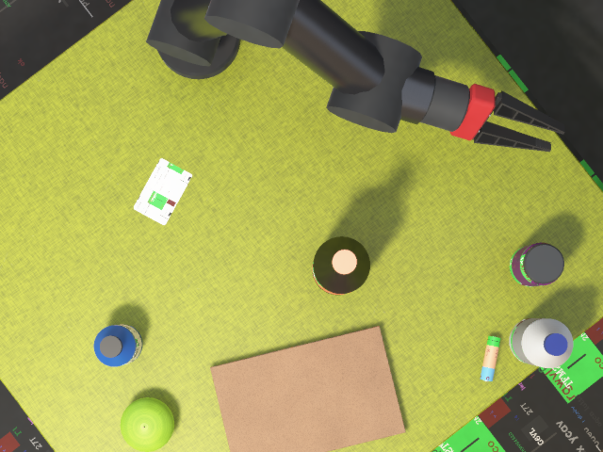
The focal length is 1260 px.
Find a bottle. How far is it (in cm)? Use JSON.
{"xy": [118, 345], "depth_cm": 173.1}
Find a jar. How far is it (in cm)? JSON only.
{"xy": [536, 265], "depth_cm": 173.9}
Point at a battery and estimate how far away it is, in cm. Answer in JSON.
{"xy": [490, 358], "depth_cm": 183.1}
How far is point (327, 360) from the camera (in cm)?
182.9
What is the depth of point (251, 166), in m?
1.868
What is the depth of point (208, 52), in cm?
172.8
